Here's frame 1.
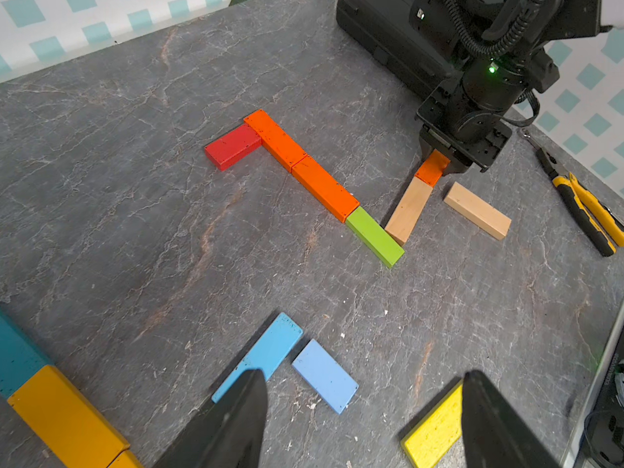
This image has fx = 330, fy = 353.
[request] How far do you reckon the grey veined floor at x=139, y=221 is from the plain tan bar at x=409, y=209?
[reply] 0.300m
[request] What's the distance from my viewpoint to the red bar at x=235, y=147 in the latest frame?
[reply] 0.411m
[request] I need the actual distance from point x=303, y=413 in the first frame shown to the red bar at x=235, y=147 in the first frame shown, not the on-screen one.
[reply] 0.278m
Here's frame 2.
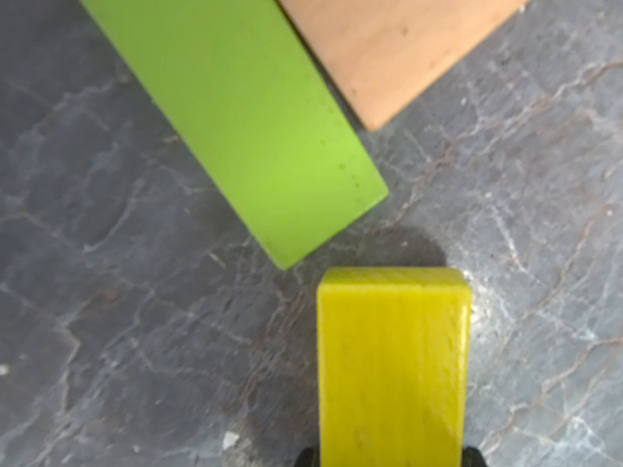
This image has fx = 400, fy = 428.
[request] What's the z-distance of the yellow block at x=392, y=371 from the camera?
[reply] 0.074m
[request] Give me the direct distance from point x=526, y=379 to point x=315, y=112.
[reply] 0.078m
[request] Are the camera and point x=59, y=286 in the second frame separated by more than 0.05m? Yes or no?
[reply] yes
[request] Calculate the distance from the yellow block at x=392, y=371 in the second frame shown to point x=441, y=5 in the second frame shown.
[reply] 0.061m
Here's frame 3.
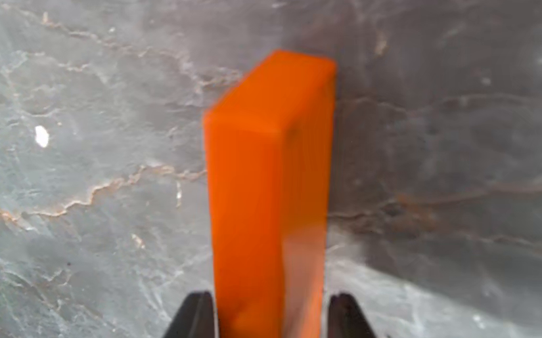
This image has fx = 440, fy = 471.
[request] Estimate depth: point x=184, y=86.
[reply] 0.109m
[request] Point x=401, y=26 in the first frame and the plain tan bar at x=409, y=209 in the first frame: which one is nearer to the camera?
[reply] the plain tan bar at x=409, y=209 in the first frame
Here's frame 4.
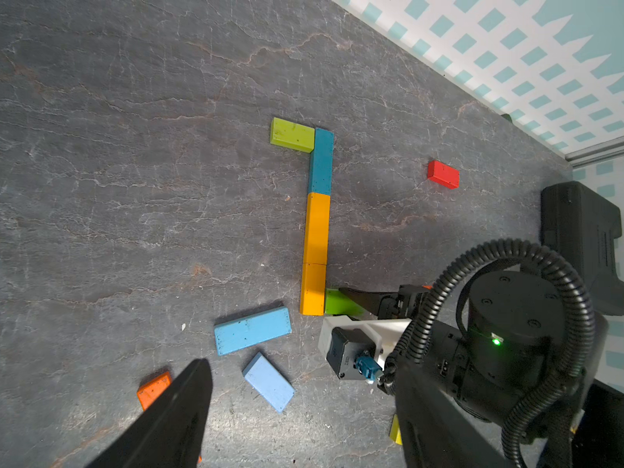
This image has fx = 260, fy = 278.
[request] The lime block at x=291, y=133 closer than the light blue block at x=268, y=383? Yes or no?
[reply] no
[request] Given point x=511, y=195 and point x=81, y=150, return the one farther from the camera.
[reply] point x=511, y=195
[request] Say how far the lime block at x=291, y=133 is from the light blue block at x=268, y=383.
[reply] 0.290m
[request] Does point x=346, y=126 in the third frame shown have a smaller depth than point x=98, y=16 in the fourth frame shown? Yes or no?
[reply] yes
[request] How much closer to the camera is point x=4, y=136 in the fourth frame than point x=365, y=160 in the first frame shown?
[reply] 0.205m
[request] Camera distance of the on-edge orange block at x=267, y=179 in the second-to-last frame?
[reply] 0.074m
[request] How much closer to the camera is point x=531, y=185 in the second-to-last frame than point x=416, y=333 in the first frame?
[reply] 0.269m
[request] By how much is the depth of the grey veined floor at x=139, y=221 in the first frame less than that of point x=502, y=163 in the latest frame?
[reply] 0.186m
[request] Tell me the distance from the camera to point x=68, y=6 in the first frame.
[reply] 0.452m
